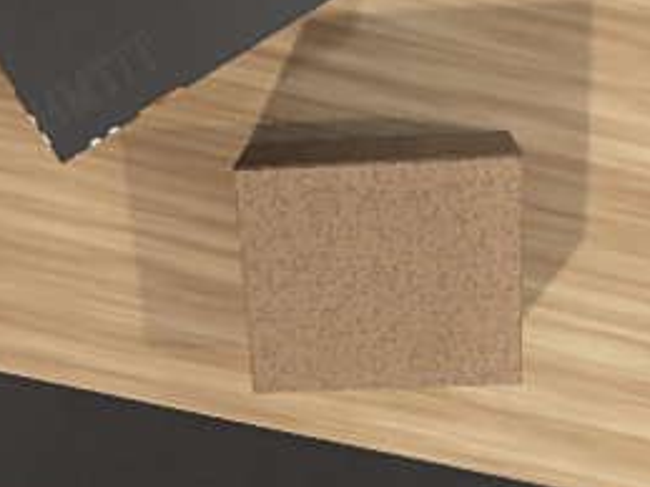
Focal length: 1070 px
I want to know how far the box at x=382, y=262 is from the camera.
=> That's 262 millimeters.
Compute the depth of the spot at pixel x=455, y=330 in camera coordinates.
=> The depth is 266 millimeters.
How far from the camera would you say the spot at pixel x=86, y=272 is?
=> 301 millimeters or so.
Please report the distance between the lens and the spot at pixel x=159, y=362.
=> I'd say 308 millimeters.
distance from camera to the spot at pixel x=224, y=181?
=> It's about 293 millimeters away.
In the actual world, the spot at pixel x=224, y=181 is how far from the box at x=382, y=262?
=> I get 55 millimeters.
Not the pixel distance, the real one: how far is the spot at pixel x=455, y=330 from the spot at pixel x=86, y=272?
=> 106 millimeters or so.
